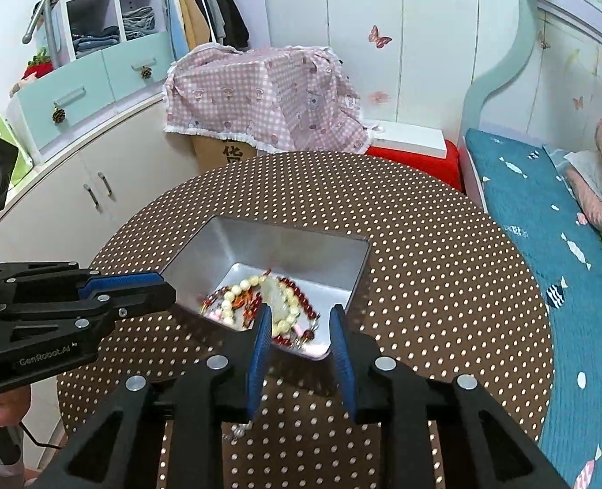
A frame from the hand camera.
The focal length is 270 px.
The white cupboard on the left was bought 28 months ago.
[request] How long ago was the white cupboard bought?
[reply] The white cupboard was bought 28 months ago.
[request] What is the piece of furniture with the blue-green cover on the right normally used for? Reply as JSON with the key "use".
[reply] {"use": "sleeping"}
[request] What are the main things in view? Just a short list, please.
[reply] Gripper, dotted table, metal tray, beads, pink checked cloth, bed
[request] The pink checked cloth at [265, 88] or the box at [229, 247]: which one is farther away from the camera? Tell me briefly.
[reply] The pink checked cloth, I'd say.
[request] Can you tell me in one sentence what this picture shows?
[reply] A gripper is held over a round table with a brown and white dotted cover, where a metal tray holds some strings of beads.
